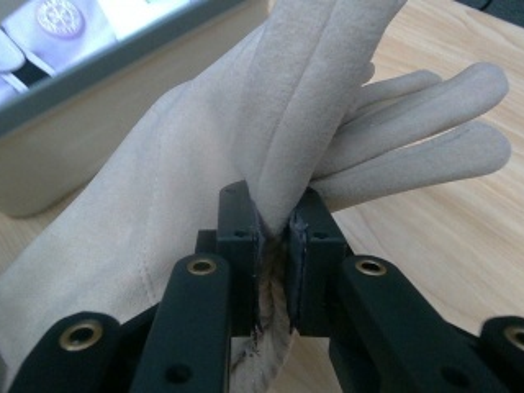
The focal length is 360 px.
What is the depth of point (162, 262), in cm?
10.1
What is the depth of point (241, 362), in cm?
9.0
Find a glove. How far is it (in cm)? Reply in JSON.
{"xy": [277, 123], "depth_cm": 8.7}
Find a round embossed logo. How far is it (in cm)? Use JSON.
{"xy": [67, 18], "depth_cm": 24.5}
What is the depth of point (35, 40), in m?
0.23
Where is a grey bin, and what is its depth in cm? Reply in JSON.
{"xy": [22, 154], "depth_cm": 20.2}
